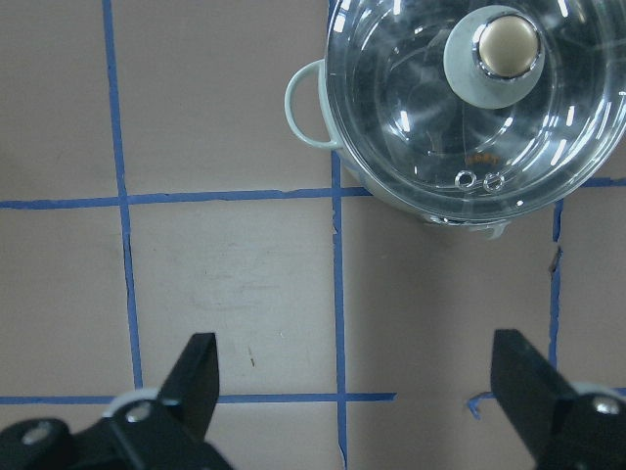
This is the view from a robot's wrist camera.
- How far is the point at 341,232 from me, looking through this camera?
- Somewhere near 50.1 cm.
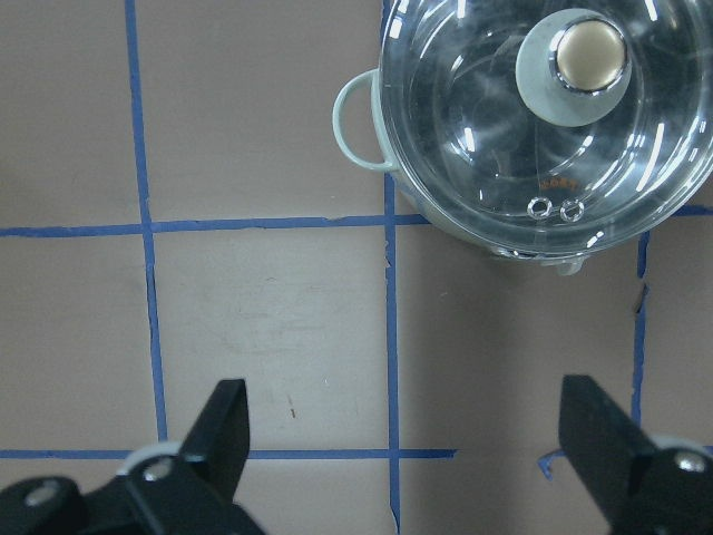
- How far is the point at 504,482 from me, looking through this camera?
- Somewhere near 50.4 cm.
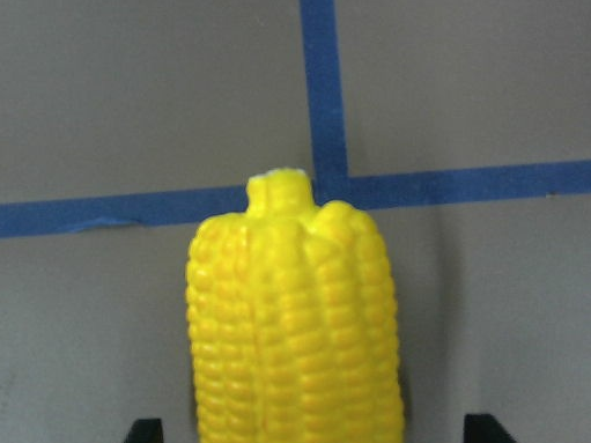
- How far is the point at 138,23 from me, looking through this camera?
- Somewhere near 15.3 cm.
